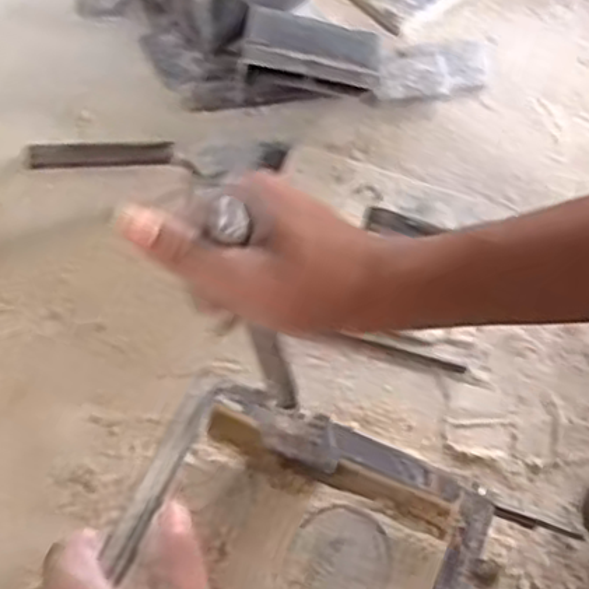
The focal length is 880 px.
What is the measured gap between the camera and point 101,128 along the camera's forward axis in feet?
3.158

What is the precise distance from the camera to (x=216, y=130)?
3.101 feet

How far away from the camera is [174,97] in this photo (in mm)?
966

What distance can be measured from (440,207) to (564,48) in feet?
0.865

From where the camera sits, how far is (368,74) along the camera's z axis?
91.4 centimetres

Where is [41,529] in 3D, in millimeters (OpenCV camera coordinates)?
(-204, 190, 778)

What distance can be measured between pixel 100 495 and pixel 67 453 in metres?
0.051

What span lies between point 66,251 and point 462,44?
1.565 ft

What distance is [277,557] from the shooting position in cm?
62.6

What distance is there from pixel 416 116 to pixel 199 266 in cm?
56.2

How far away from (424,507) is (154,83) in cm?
56.9

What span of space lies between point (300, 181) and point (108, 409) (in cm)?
28.3

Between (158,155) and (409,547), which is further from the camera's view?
(158,155)

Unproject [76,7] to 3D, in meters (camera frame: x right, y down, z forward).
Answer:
(-0.245, -0.329, 1.018)

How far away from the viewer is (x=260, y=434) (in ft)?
2.193

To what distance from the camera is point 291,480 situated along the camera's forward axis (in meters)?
0.647

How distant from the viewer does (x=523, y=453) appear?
2.483ft

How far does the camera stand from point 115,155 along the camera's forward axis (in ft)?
2.804

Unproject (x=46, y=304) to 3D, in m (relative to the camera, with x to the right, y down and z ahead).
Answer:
(-0.228, 0.006, 0.868)
